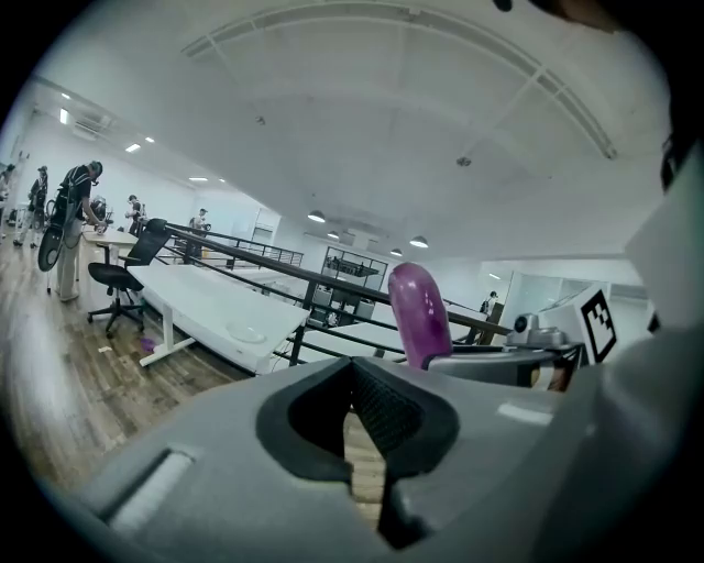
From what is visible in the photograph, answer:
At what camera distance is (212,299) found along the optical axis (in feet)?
2.566

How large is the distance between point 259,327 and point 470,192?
11.339 ft

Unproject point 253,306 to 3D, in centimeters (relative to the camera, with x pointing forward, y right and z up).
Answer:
(91.7, -59.9, -16.0)

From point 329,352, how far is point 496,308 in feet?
11.061

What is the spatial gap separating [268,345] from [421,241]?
191.61 inches

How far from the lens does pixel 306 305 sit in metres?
1.273

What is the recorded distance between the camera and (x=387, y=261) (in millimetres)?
9221

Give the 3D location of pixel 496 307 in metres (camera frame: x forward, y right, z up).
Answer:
(2.692, 2.891, -0.549)

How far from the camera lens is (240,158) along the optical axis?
2.656 metres

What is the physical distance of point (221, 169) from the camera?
2.460m

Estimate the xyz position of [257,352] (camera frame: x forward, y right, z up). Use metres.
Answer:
(0.551, -0.357, -0.275)

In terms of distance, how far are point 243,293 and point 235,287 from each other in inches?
4.36

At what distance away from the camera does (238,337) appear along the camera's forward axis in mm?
569

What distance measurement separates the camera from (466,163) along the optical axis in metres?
1.812

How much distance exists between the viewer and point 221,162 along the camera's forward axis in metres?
2.336

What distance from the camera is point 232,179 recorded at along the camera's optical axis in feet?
9.443

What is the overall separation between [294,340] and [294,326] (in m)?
0.523
